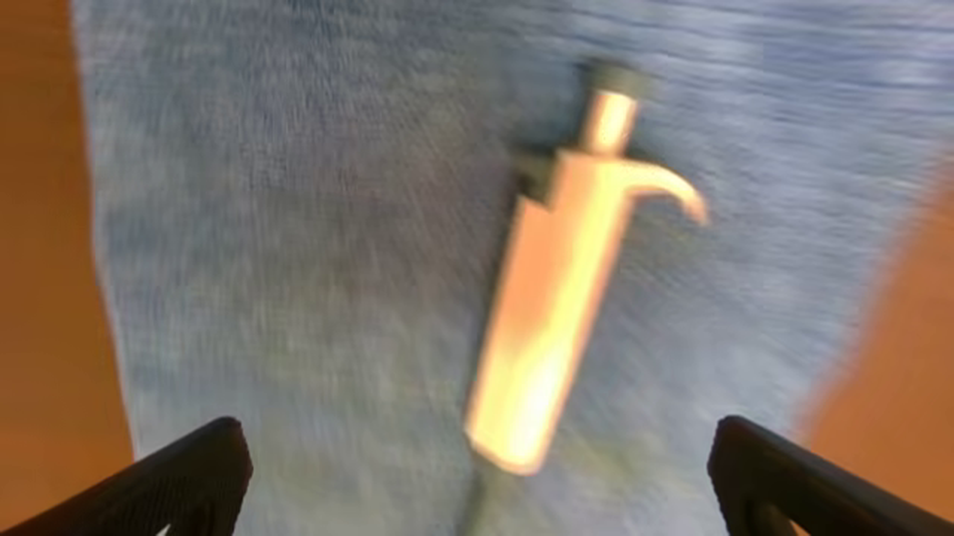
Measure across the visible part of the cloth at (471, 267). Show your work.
Actual size ≈ 29.5 cm
Edge pixels: (97, 267), (877, 267)
Size in pixels = 877 - 97 = 780 px
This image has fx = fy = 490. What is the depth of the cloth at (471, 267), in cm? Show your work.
Depth = focal length * actual size / size in pixels = 490 * 29.5 / 780 = 18.5 cm
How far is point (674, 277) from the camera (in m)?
0.177
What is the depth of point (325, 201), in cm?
17.6
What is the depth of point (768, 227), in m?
0.168
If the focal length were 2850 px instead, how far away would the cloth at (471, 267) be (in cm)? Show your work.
Depth = focal length * actual size / size in pixels = 2850 * 29.5 / 780 = 107.8 cm
